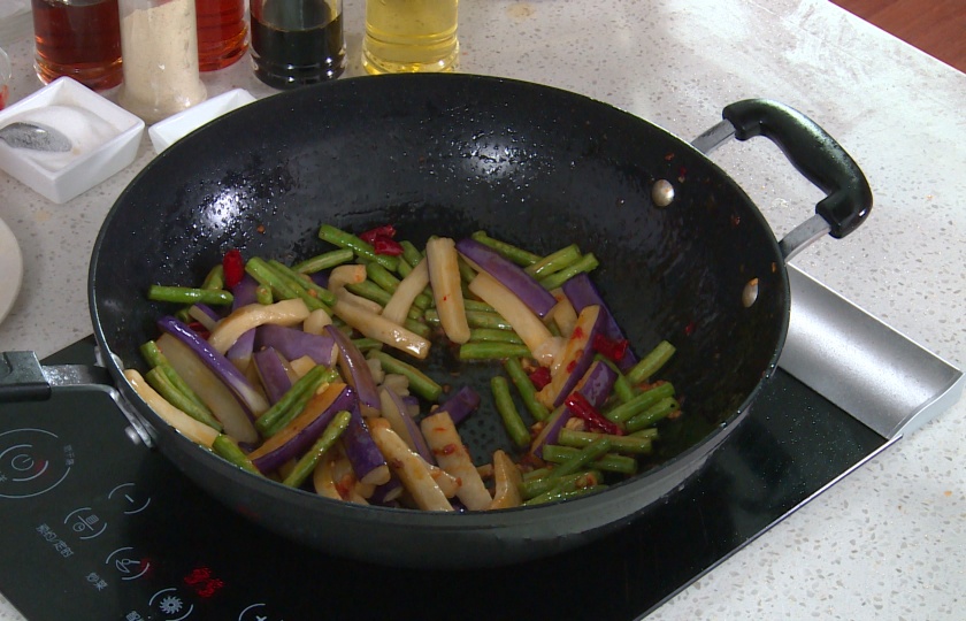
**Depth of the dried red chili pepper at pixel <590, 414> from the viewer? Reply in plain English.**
It's 80.2 centimetres away.

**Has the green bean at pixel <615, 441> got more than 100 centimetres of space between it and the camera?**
no

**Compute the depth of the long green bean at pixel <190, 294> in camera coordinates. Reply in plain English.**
Around 81.6 centimetres.

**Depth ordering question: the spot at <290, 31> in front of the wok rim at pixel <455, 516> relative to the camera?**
no

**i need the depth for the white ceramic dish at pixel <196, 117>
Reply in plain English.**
Somewhere near 91.5 centimetres.

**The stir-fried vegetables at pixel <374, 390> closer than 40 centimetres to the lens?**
no

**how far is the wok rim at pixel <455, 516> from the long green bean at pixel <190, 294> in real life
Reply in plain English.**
I'd say 24.0 centimetres.

